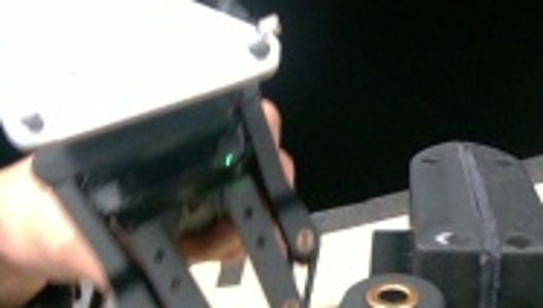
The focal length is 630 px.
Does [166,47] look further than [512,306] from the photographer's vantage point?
Yes

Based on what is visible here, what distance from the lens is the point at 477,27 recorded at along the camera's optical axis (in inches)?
44.43

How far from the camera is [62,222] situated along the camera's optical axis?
0.807 feet

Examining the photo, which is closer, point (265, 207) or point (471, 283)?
point (471, 283)

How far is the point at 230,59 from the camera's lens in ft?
0.538

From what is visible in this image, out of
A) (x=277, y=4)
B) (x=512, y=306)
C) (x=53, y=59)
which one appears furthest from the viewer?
(x=277, y=4)

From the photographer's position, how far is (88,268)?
0.236 m

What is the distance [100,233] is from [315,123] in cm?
104.4

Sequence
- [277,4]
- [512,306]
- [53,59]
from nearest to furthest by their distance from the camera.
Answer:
[512,306], [53,59], [277,4]

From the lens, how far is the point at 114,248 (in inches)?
7.85

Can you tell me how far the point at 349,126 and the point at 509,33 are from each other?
0.356m

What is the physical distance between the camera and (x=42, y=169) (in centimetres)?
20.7

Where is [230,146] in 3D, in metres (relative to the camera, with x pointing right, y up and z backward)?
(-0.012, 0.002, -0.205)

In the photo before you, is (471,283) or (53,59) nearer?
(471,283)

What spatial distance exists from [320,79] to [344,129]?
0.118 meters

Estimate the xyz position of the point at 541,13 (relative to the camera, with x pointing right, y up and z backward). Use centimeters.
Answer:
(50.6, 26.7, -111.6)

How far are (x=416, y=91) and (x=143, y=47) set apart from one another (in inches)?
42.55

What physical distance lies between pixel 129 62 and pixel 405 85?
1072 mm

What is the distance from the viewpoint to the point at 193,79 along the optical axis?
163 millimetres

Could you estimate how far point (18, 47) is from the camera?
16.3 centimetres

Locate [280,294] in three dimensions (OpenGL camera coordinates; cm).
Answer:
(0.3, -4.3, -19.7)

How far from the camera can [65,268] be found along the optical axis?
250 mm

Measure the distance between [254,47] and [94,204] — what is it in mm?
76
